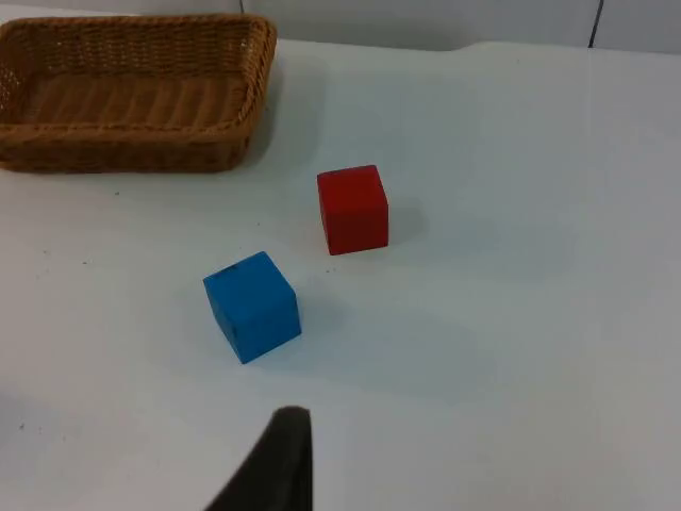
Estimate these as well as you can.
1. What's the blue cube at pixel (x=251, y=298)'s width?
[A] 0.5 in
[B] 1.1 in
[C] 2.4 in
C
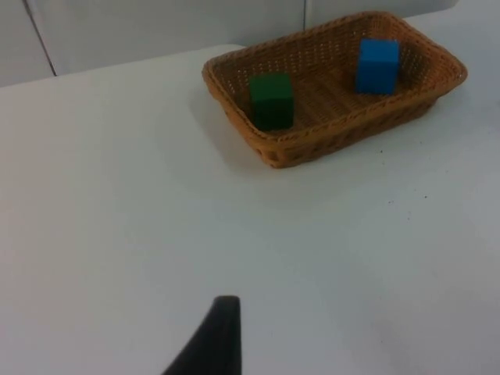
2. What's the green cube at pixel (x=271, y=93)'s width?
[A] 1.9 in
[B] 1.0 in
A
